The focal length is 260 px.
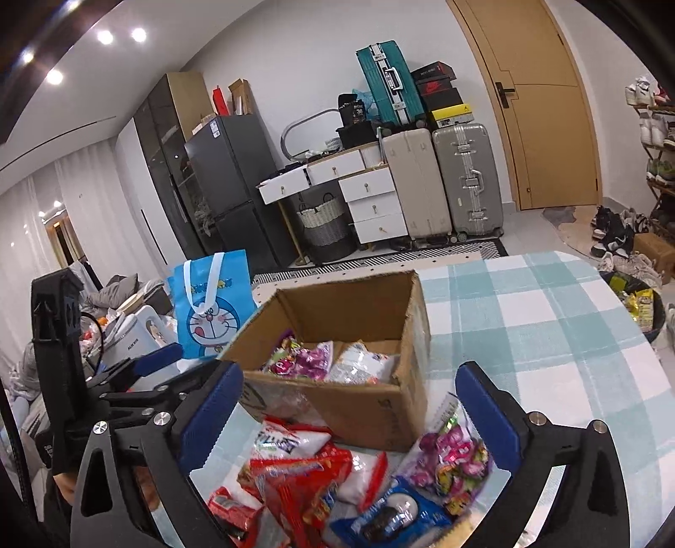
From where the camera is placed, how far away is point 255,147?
6.430 feet

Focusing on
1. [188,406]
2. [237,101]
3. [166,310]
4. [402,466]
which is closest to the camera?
[188,406]

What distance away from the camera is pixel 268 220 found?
6.815 ft

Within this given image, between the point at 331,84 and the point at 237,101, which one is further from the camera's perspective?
the point at 237,101

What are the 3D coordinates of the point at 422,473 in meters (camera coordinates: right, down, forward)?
(0.059, 0.148, 0.168)

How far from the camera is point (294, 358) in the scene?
0.299 metres

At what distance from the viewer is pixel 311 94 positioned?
1.756 metres

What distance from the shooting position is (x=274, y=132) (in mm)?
2028

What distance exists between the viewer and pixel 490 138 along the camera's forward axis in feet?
5.256

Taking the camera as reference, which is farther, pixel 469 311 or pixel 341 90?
pixel 341 90

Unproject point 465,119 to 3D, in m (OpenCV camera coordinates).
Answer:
(0.754, -1.132, 1.291)

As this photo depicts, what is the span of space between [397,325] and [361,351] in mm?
90

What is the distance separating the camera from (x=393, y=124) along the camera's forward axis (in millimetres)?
1402

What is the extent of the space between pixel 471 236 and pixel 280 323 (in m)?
1.633

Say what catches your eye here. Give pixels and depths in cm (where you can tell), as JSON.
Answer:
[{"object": "open cardboard box", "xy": [414, 312], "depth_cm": 21.7}, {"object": "purple snack bag", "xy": [302, 358], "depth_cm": 29.8}, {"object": "blue Doraemon bag", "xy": [209, 305], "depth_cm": 55.1}, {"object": "checked tablecloth", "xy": [548, 329], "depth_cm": 25.8}, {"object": "white-and-orange snack bag", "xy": [359, 366], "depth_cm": 22.9}, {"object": "blue cookie pack", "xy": [388, 521]}]

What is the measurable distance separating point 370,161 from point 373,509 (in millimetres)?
1769

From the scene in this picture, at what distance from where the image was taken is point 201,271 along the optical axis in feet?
1.829

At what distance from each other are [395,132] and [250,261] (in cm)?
167.4
